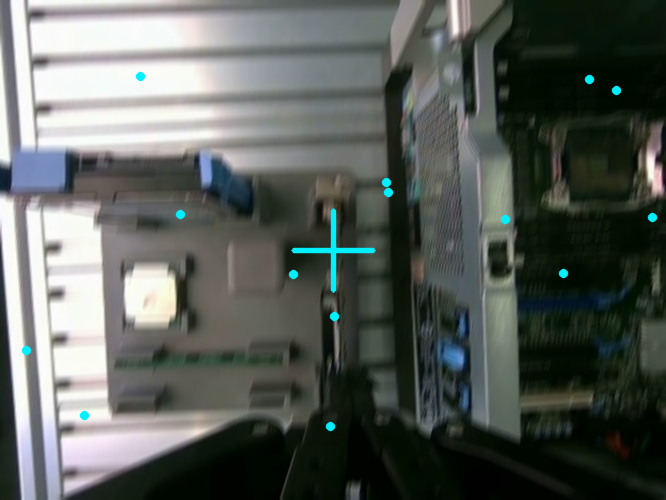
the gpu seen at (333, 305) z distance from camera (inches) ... 11
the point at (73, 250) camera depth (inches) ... 14
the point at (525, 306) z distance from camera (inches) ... 14
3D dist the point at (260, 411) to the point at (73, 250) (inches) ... 8
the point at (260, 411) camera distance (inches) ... 14
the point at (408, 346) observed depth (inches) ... 14
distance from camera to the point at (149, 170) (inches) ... 8
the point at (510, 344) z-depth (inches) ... 8
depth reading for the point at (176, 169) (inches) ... 8
